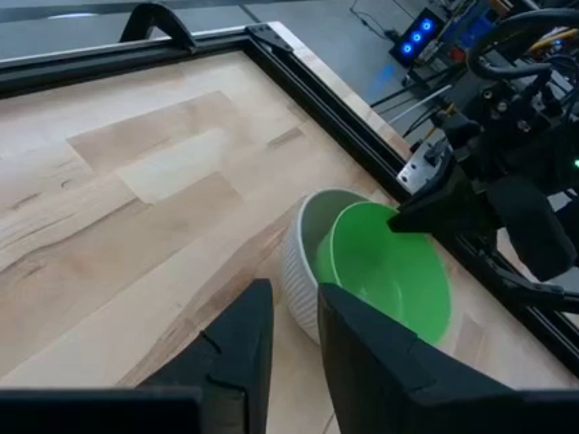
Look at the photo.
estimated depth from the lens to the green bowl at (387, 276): 15.5 in
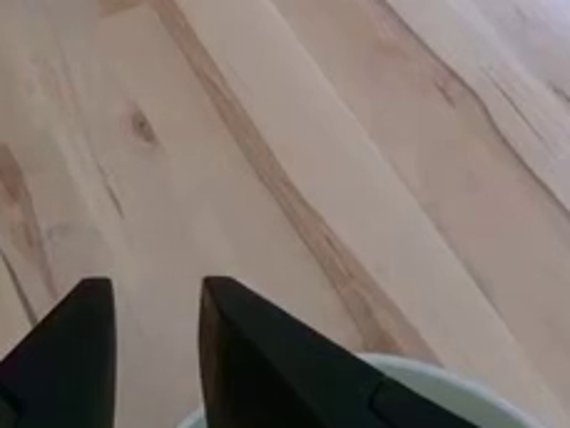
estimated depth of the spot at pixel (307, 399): 2.9 in
